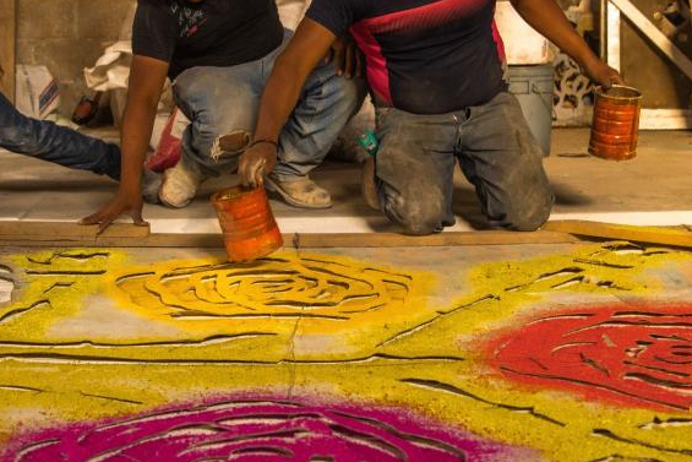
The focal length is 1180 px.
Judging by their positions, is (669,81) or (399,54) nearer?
(399,54)

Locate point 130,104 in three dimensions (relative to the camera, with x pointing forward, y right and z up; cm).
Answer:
(361, -67, 39)

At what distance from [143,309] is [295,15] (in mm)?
2614

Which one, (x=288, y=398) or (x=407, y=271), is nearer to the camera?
(x=288, y=398)

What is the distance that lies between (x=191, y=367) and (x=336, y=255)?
972 mm

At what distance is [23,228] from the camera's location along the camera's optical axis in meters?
3.54

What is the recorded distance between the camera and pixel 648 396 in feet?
7.57

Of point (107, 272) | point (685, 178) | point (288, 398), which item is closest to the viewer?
point (288, 398)

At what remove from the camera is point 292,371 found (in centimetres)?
244

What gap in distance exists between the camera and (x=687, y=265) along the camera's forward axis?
10.6 feet

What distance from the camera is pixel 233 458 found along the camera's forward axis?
201 centimetres

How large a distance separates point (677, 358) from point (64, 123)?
438cm

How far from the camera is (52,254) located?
338cm

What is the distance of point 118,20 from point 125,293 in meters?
3.66

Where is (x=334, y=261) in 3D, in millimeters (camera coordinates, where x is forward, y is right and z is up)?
(3293, -31, -85)

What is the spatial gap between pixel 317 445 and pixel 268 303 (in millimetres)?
896

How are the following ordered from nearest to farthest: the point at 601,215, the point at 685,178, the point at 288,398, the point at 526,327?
the point at 288,398
the point at 526,327
the point at 601,215
the point at 685,178

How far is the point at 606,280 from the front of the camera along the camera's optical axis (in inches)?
122

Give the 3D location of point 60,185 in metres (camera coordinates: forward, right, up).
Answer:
(4.60, -1.13, 0.18)

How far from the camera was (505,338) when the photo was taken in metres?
2.65

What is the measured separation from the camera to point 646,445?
6.82 ft

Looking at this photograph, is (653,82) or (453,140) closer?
(453,140)

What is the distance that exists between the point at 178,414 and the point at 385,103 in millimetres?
1758
